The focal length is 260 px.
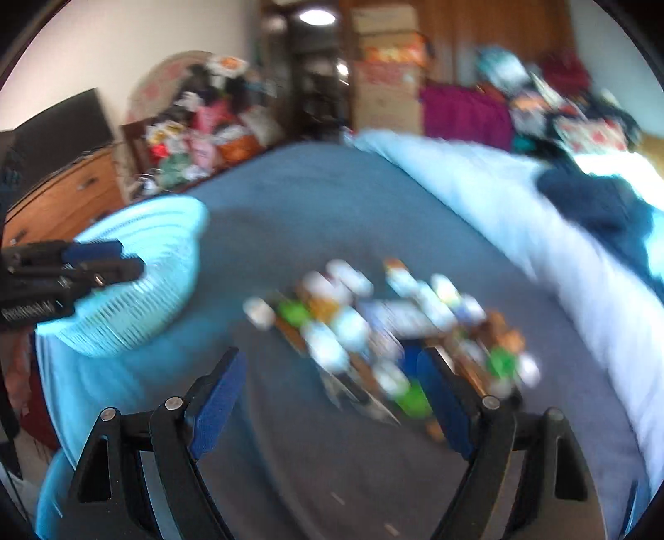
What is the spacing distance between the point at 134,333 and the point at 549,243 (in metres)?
0.593

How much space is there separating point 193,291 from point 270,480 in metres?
0.286

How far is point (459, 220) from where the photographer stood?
1.626ft

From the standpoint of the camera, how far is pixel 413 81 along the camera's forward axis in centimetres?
114.1

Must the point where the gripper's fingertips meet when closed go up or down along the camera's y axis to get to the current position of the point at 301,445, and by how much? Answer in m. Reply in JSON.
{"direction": "down", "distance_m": 0.106}

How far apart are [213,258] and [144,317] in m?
0.191

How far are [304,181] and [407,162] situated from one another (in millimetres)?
316

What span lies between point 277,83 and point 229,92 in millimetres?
596

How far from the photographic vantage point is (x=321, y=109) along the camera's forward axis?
3.353 meters

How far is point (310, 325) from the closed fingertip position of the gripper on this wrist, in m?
0.154

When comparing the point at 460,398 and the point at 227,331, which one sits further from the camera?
the point at 227,331

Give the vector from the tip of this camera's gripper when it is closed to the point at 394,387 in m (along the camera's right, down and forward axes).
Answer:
(0.059, 0.064, 0.092)

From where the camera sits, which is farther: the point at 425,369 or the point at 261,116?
the point at 261,116

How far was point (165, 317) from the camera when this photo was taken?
0.924ft

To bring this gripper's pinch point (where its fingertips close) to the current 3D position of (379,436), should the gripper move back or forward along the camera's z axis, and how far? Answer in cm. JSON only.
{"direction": "forward", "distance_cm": 6.4}

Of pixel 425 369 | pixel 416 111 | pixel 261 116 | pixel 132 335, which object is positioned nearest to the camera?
pixel 425 369

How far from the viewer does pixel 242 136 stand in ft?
4.893

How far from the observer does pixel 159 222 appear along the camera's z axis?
403mm

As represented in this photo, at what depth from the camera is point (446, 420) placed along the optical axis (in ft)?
0.239

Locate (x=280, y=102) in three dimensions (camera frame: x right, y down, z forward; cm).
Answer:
(-46.5, -164.3, 189.7)

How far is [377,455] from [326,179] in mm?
699

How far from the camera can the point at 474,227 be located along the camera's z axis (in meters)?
0.458

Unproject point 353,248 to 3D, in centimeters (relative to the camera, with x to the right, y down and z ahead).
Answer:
(3.7, -5.4, 42.1)

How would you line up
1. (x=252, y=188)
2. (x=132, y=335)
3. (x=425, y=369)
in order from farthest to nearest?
1. (x=252, y=188)
2. (x=132, y=335)
3. (x=425, y=369)

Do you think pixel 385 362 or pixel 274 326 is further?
pixel 274 326

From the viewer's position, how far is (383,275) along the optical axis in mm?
363

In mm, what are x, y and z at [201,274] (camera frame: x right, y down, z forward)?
(-213, -11, 380)
